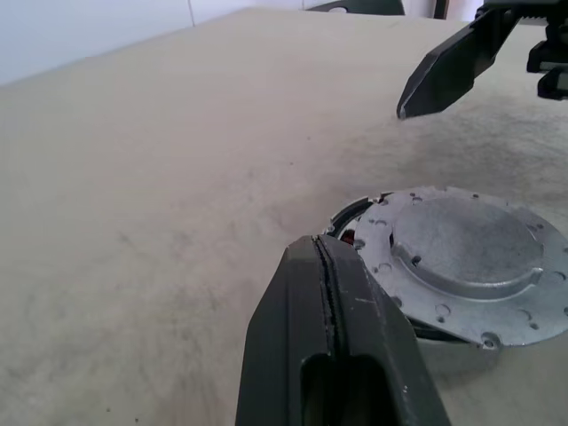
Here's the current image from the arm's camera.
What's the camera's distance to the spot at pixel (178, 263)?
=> Roughly 7.7 inches
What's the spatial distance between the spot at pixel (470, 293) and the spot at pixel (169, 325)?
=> Roughly 5.0 inches
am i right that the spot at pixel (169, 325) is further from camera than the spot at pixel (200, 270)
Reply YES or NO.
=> NO
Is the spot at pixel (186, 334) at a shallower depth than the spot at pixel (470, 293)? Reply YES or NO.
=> NO
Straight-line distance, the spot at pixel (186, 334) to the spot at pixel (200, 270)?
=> Roughly 1.5 inches
